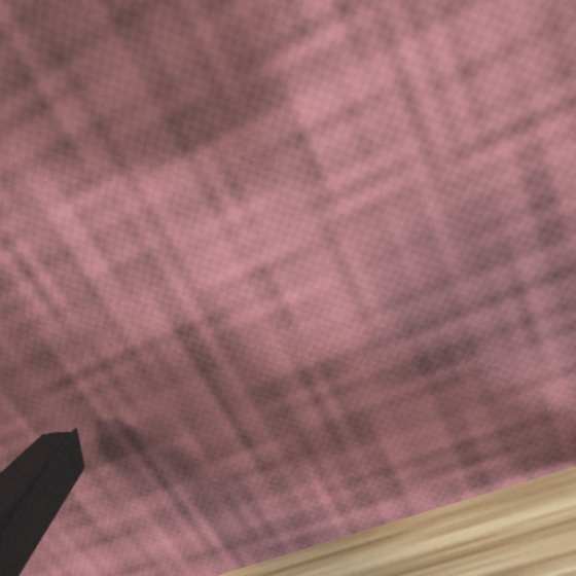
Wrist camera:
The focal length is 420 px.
the surface at 371,234 distance from viewpoint (cm) ... 7.2
the surface at 253,288 depth from viewpoint (cm) ... 7.7
the surface at 349,366 depth from viewpoint (cm) ... 8.1
distance from camera to the surface at 169,254 (cm) ... 7.5
depth of the surface at 418,140 (cm) ... 6.7
the surface at 296,2 range from camera (cm) ... 6.1
depth at the surface at 287,224 (cm) ... 7.2
